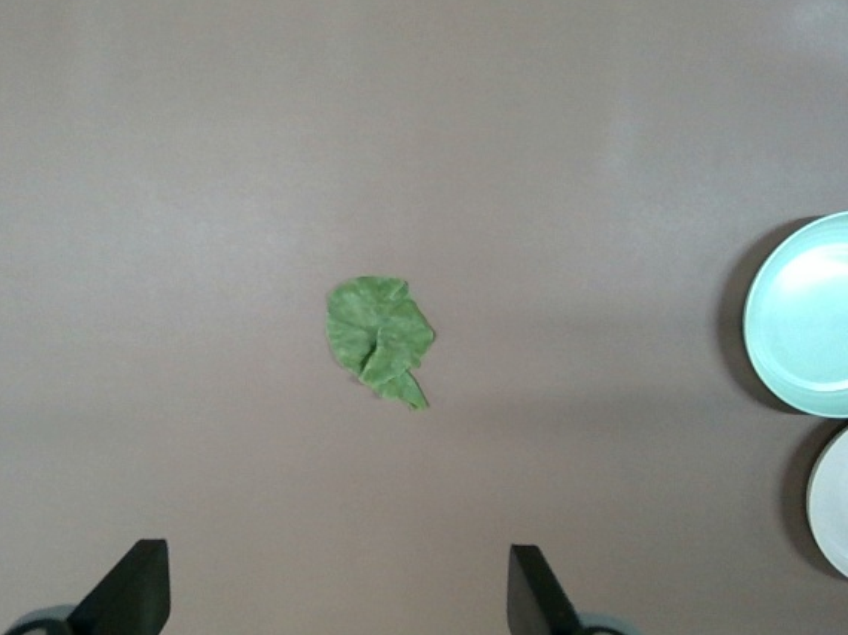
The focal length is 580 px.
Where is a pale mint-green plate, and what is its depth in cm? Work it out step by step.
Location: (796, 305)
Edge pixels: (795, 234), (795, 406)
Size in the image = 406 - 234 = 172 px
Real size ~ 16.6 cm
Distance = focal length * real size / size in the image = 580 * 16.6 / 172 = 56.0 cm
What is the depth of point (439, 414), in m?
0.59
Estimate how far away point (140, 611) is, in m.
0.13
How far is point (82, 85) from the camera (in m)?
0.56
